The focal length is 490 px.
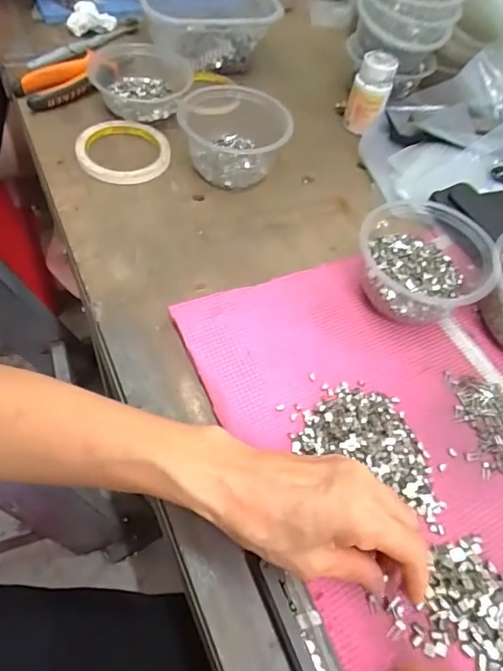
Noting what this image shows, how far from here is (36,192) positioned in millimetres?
1163

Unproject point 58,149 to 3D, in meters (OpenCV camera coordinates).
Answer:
(-0.206, -0.199, 0.524)

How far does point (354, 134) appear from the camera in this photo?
0.603 meters

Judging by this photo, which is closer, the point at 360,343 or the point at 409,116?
the point at 360,343

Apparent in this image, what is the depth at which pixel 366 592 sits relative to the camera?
31.2 centimetres

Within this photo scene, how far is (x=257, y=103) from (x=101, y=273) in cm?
26.4

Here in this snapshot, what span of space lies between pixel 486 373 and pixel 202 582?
0.284 meters

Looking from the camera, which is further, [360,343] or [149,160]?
[149,160]

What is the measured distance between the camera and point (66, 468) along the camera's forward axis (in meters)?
0.284

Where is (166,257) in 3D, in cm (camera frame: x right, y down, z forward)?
(-7.9, -7.3, 46.2)

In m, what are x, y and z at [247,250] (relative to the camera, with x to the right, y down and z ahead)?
(-0.004, -0.082, 0.474)

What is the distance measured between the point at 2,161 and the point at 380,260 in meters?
0.704

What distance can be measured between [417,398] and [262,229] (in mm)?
222

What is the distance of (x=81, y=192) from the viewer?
0.494 metres

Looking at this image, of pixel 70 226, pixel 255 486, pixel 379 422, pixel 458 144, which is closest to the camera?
pixel 255 486

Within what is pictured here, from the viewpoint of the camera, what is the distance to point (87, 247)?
18.02 inches

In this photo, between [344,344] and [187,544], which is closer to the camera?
[187,544]

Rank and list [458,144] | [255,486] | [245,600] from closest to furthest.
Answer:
[255,486]
[245,600]
[458,144]

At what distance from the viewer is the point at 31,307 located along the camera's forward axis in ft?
2.907

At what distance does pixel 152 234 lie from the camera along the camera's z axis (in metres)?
0.482

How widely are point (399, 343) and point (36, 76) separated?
0.499 m

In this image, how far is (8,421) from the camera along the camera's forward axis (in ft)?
0.932

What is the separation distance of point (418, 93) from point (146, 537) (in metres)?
0.883
